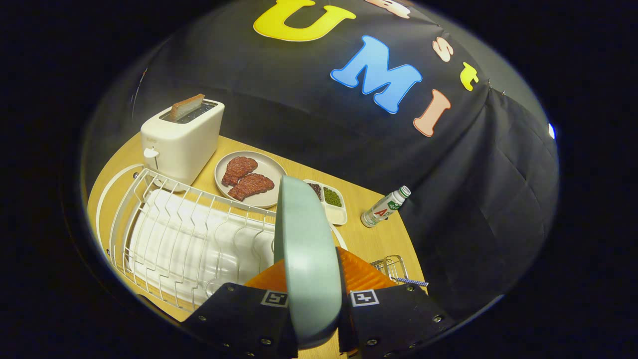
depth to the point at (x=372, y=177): 873 mm
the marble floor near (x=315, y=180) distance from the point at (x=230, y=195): not in this picture
